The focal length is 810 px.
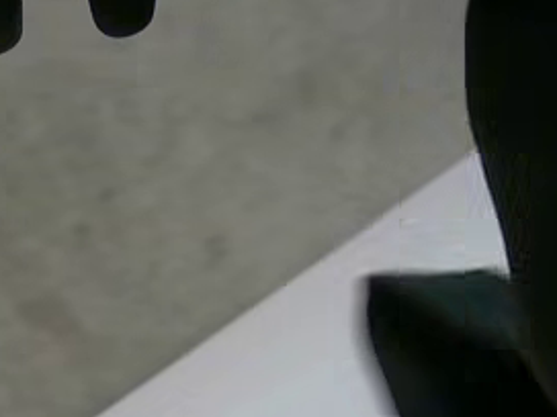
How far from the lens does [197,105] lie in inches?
31.53

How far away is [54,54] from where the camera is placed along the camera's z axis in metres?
0.72

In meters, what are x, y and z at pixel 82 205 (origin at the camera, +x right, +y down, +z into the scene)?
(-0.177, -0.004, 0.717)

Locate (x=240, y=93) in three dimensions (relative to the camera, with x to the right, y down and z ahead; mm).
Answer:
(-41, -114, 832)

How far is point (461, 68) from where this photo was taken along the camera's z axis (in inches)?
40.31

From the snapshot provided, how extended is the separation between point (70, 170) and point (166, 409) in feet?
0.77

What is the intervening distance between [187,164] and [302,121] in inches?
5.81

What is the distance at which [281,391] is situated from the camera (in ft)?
1.86

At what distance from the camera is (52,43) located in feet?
2.36

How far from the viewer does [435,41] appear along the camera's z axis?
3.275 feet

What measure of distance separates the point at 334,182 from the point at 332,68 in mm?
122

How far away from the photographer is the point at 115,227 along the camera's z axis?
0.73m

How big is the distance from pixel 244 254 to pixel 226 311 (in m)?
0.06

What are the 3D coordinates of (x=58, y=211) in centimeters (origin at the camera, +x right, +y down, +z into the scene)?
(-19.5, 0.1, 70.2)

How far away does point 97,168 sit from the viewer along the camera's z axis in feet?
2.40

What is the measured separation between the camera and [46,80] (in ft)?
2.33

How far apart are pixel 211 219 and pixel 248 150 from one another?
0.277 ft

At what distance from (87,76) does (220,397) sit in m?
0.32
